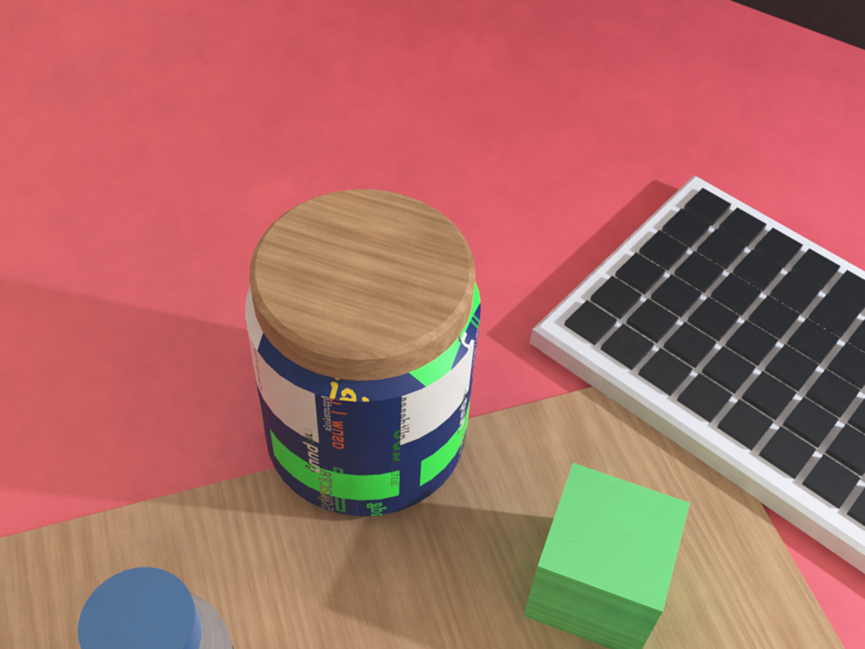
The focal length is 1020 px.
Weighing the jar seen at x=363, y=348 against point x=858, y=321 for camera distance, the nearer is the jar seen at x=363, y=348.
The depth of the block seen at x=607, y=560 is 34 cm.
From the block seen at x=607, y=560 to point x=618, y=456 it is 8 cm.
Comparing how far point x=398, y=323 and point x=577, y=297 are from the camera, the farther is point x=577, y=297.
